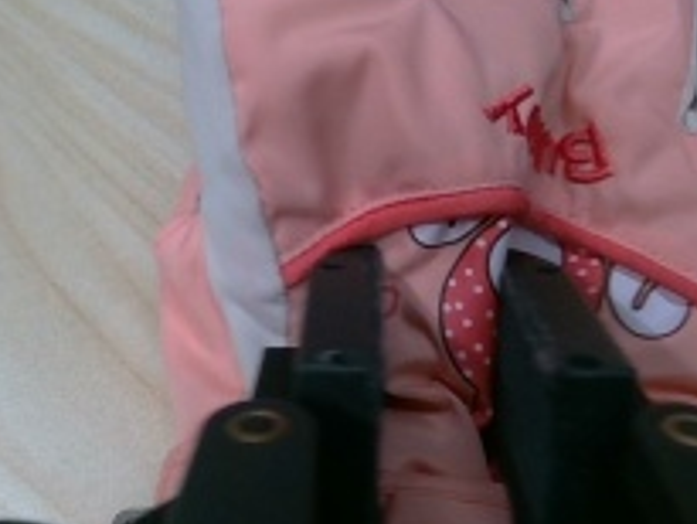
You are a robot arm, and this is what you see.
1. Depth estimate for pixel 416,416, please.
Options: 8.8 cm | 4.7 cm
8.8 cm
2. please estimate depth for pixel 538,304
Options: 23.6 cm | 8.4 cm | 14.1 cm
8.4 cm
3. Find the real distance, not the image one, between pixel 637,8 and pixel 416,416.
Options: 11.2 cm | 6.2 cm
6.2 cm
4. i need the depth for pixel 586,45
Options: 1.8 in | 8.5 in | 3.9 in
3.9 in
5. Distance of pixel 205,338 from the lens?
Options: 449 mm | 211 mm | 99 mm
99 mm
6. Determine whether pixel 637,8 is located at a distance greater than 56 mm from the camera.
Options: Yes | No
Yes
